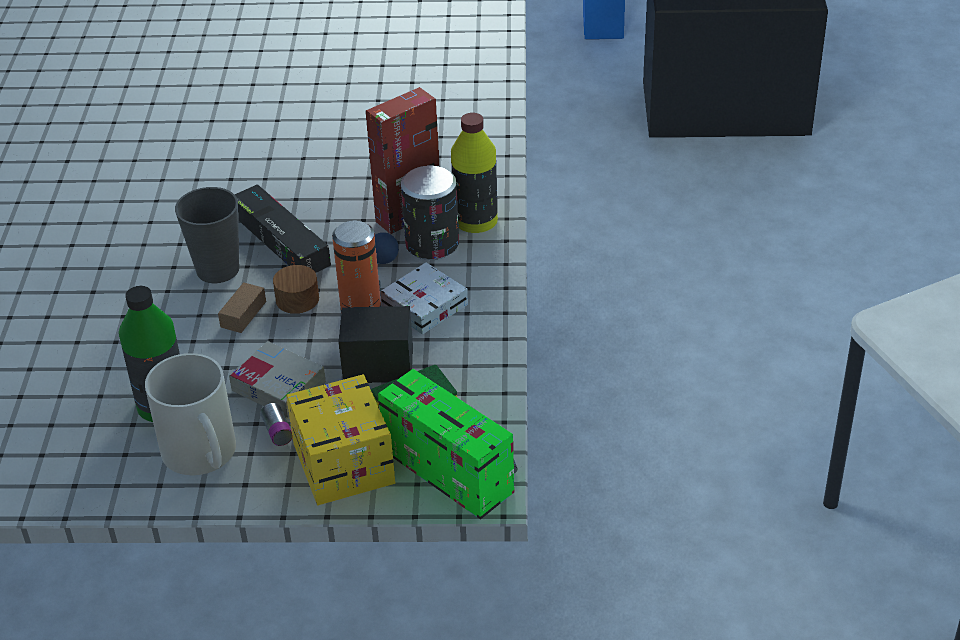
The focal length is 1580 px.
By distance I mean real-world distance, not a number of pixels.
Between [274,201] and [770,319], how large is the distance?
1.523 meters

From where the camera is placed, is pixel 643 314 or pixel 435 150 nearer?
pixel 435 150

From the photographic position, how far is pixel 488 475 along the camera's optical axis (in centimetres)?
176.5

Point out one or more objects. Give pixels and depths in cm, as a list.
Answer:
- box (242, 307): 204.9 cm
- bottle (475, 176): 213.1 cm

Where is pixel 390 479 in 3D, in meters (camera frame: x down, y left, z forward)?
(0.185, 0.104, 1.835)

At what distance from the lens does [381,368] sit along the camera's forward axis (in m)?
1.956

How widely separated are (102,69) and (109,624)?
998 mm

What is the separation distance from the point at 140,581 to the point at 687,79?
5.878 ft

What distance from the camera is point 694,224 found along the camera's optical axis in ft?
12.030

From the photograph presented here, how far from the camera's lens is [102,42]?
2.605 metres

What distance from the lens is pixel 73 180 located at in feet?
7.597

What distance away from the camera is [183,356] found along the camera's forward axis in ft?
6.086

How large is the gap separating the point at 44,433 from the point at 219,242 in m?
0.341

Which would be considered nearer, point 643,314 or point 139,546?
point 139,546

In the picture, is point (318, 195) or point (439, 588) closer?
point (318, 195)

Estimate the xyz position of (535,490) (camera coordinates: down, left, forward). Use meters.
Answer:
(0.330, -0.107, 3.056)

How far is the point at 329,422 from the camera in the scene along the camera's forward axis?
180.5 cm

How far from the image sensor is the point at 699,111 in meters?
3.876
